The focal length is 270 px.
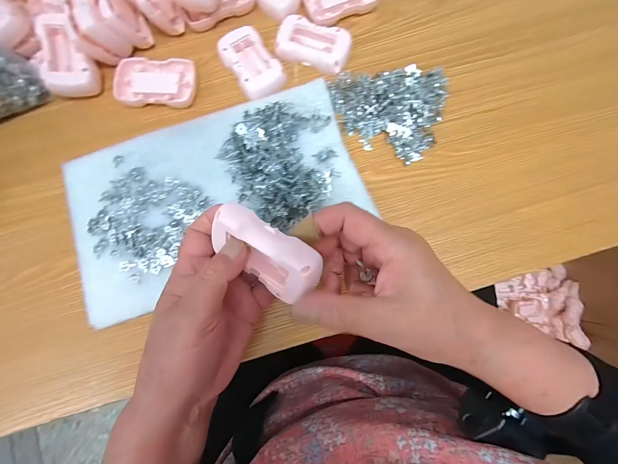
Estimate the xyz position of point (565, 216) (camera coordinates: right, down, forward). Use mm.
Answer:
(277, -17, 295)

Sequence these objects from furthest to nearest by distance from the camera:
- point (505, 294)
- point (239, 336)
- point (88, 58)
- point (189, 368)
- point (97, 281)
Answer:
1. point (505, 294)
2. point (88, 58)
3. point (97, 281)
4. point (239, 336)
5. point (189, 368)

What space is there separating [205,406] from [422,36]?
1.455 ft

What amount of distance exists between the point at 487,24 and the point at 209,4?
0.329 m

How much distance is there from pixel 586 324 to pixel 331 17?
1151 mm

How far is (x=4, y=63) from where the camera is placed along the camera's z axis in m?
0.289

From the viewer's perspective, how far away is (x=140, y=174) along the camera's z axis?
0.299 meters

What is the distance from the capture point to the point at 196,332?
0.547 feet

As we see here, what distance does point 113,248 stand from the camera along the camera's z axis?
284mm

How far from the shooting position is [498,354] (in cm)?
16.9

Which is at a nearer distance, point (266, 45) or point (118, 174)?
point (118, 174)

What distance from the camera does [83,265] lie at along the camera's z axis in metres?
0.282

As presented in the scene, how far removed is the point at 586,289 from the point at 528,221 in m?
0.867

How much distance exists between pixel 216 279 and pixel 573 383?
0.239 metres

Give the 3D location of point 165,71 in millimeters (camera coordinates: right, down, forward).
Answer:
(-166, -186, 317)

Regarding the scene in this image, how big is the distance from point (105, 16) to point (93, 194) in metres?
0.190

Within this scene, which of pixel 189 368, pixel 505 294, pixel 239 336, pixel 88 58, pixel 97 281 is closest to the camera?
pixel 189 368

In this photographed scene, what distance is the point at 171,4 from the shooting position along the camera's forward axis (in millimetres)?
329

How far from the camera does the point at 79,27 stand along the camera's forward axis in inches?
11.25

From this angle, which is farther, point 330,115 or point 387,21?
point 387,21

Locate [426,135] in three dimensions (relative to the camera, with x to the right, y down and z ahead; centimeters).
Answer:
(13.2, -10.8, 30.6)

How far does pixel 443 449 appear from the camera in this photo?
0.664ft

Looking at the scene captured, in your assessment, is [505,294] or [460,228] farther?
[505,294]
